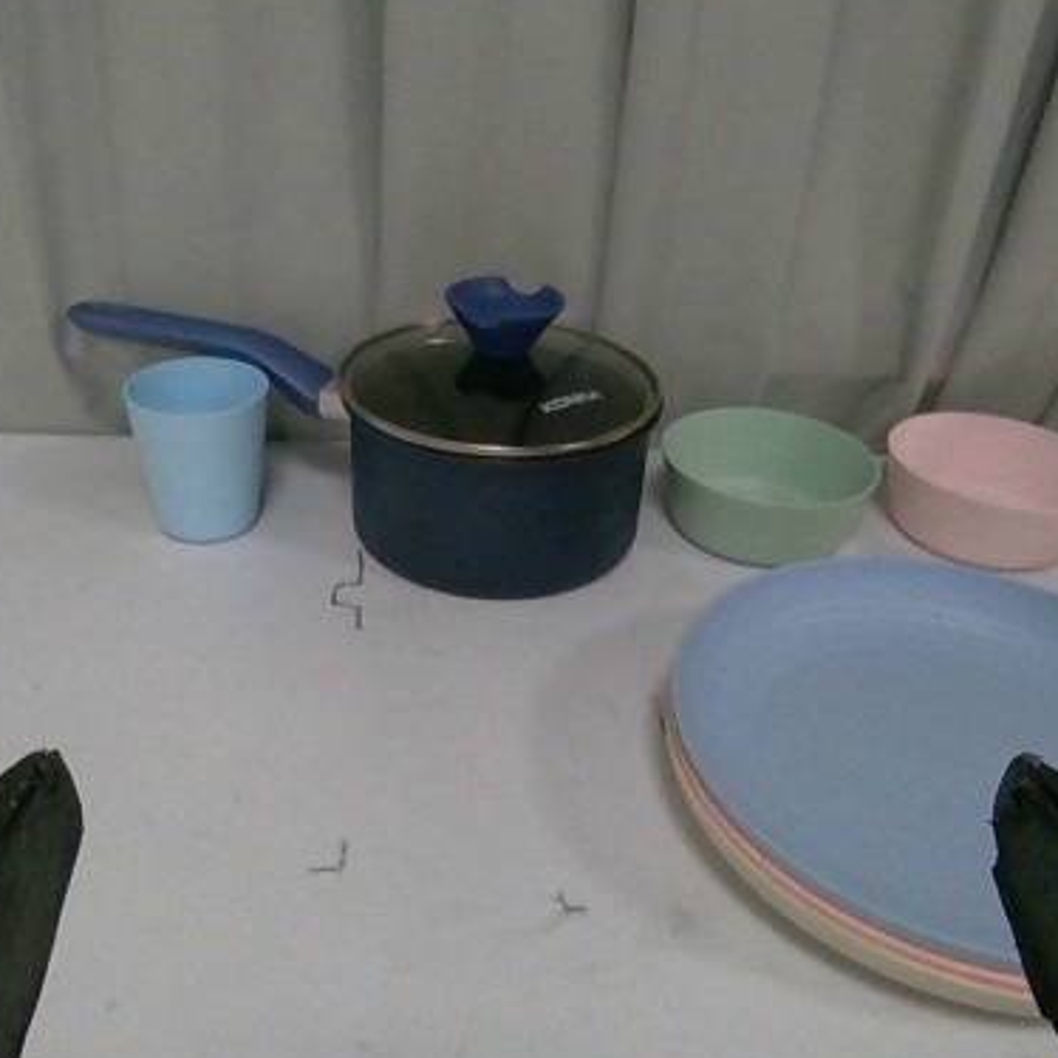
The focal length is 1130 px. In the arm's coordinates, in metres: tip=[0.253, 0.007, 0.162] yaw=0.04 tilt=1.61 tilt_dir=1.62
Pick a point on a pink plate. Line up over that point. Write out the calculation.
Pink plate: pixel (779, 864)
Where the gripper would land: below the image
Gap right in the image ≈ 0.128 m
Gap up in the image ≈ 0.211 m
Image right, in the arm's axes = (cos(yaw), sin(yaw)) = (cos(0.04), sin(0.04)) = (0.999, 0.040)
Image up, in the arm's axes = (-sin(yaw), cos(yaw)) = (-0.040, 0.999)
Move = gap right * image right + gap up * image up = 0.128 * (0.999, 0.040) + 0.211 * (-0.040, 0.999) = (0.119, 0.216) m
New position = tip + move = (0.253, 0.007) + (0.119, 0.216) = (0.372, 0.223) m
Length of the move = sqrt(0.119^2 + 0.216^2) = 0.247 m
Lined up before moving (within 0.02 m)? 0.247 >= 0.02, so no
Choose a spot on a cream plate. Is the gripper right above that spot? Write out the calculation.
Cream plate: pixel (835, 934)
Where the gripper would land: below the image
Gap right in the image ≈ 0.143 m
Gap up in the image ≈ 0.190 m
Image right, in the arm's axes = (cos(yaw), sin(yaw)) = (cos(0.04), sin(0.04)) = (0.999, 0.040)
Image up, in the arm's axes = (-sin(yaw), cos(yaw)) = (-0.040, 0.999)
Move = gap right * image right + gap up * image up = 0.143 * (0.999, 0.040) + 0.190 * (-0.040, 0.999) = (0.135, 0.196) m
New position = tip + move = (0.253, 0.007) + (0.135, 0.196) = (0.388, 0.203) m
Length of the move = sqrt(0.135^2 + 0.196^2) = 0.238 m
Lined up (within 0.02 m)? 0.238 >= 0.02, so no
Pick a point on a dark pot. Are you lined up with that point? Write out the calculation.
Dark pot: pixel (496, 468)
Where the gripper would land: below the image
Gap right in the image ≈ 0.038 m
Gap up in the image ≈ 0.406 m
Image right, in the arm's axes = (cos(yaw), sin(yaw)) = (cos(0.04), sin(0.04)) = (0.999, 0.040)
Image up, in the arm's axes = (-sin(yaw), cos(yaw)) = (-0.040, 0.999)
Move = gap right * image right + gap up * image up = 0.038 * (0.999, 0.040) + 0.406 * (-0.040, 0.999) = (0.022, 0.407) m
New position = tip + move = (0.253, 0.007) + (0.022, 0.407) = (0.275, 0.414) m
Length of the move = sqrt(0.022^2 + 0.407^2) = 0.408 m
Lined up (within 0.02 m)? 0.408 >= 0.02, so no
